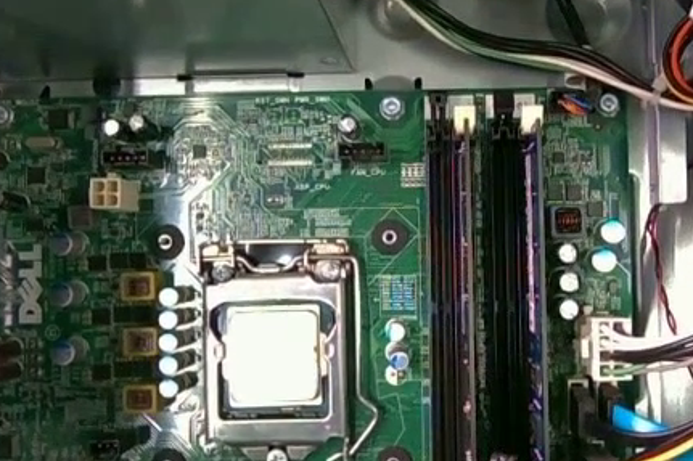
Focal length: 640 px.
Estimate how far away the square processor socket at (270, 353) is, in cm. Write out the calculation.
True size ≈ 3.4 cm
Edge pixels: (270, 304), (270, 407)
Size in the image = 407 - 304 = 103 px
Distance = focal length * true size / size in the image = 640 * 3.4 / 103 = 21.1 cm
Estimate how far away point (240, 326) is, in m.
0.207
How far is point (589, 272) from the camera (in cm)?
21.2
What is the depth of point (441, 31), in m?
0.208
